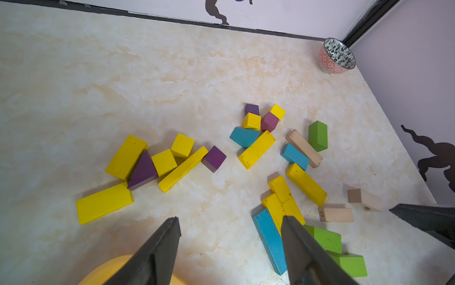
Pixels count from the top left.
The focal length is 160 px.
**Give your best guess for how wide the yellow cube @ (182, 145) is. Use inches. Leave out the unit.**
1.2

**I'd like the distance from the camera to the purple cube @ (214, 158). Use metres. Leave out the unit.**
0.274

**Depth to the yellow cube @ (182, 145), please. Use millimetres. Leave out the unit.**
263

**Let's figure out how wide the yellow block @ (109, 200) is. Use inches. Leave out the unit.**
1.2

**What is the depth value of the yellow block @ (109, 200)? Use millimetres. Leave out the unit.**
219

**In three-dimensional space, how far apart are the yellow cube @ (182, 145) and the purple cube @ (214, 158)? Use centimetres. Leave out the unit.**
5.6

